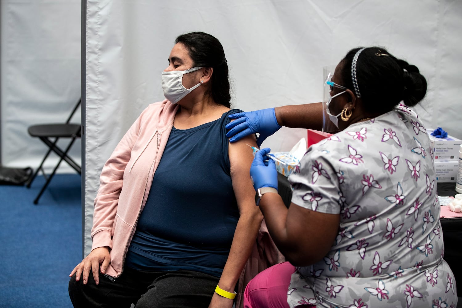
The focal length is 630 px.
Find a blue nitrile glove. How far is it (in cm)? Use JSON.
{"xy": [253, 124], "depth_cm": 211.2}
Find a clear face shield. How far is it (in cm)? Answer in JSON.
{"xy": [327, 99], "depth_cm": 175.2}
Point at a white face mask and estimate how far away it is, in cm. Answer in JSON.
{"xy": [176, 84], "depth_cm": 210.7}
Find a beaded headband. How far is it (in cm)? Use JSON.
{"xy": [354, 73], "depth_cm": 162.2}
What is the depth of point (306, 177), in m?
1.580
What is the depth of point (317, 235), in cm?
155.5
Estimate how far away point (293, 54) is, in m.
2.629
